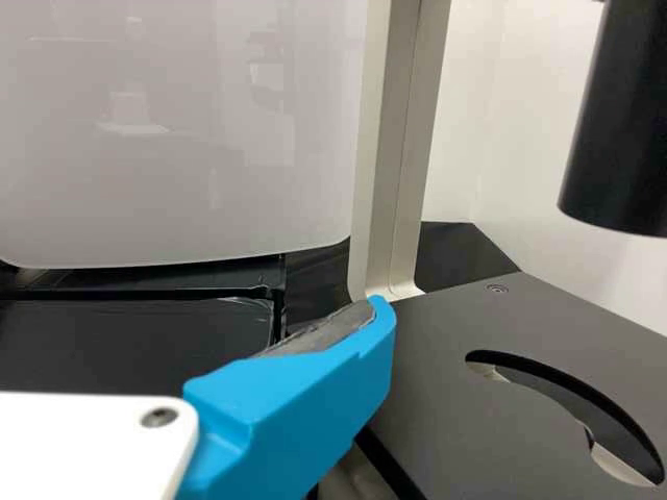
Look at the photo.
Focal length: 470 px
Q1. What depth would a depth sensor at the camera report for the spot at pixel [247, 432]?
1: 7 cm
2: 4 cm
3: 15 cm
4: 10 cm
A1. 1

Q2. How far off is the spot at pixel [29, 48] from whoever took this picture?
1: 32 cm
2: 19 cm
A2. 1

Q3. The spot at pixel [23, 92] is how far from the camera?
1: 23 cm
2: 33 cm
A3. 2

